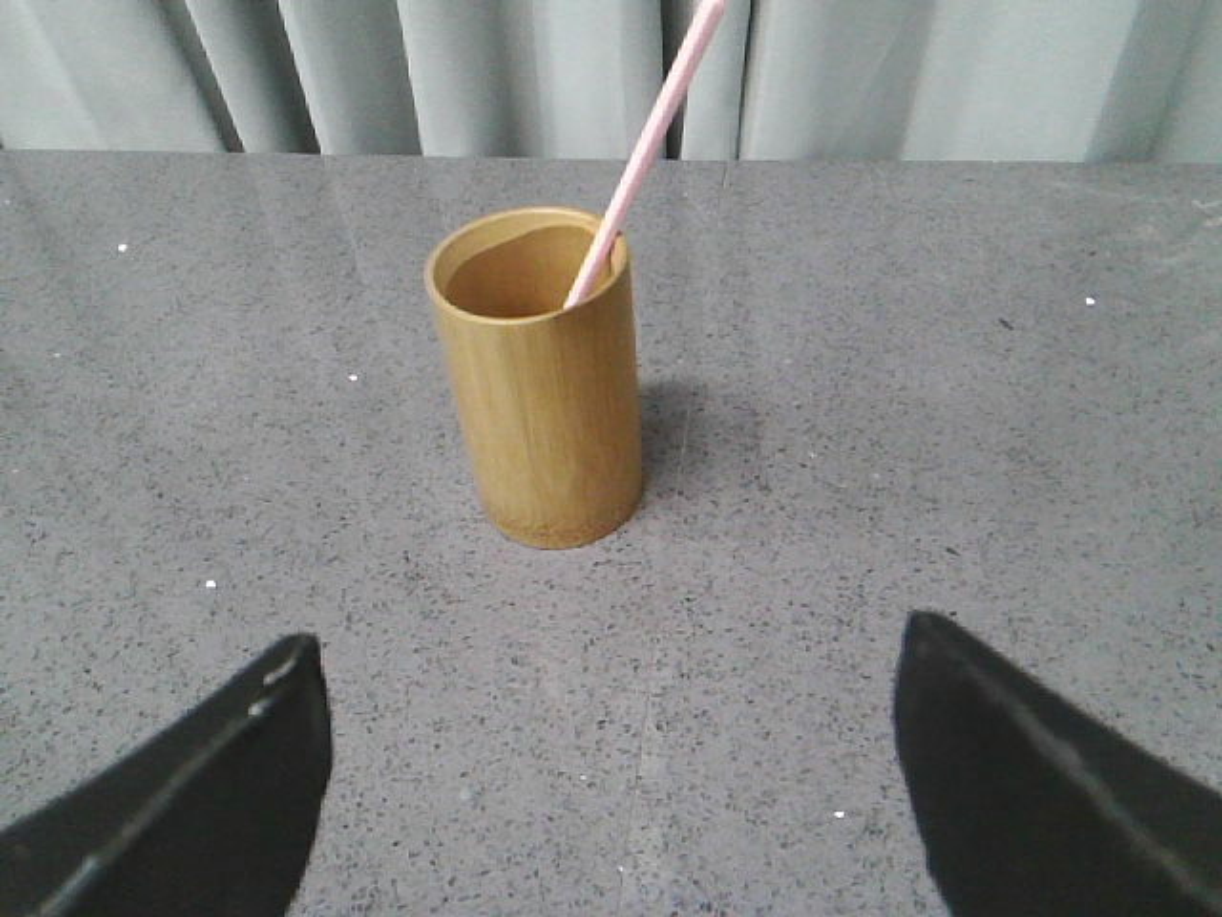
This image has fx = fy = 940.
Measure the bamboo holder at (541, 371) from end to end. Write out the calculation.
Actual span ≈ 14.6 cm
Opposite edges: (514, 211), (593, 540)
Span in pixels = √((593 - 514)² + (540 - 211)²) = 338 px
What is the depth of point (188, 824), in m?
0.080
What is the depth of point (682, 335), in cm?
53.6
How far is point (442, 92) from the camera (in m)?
0.687
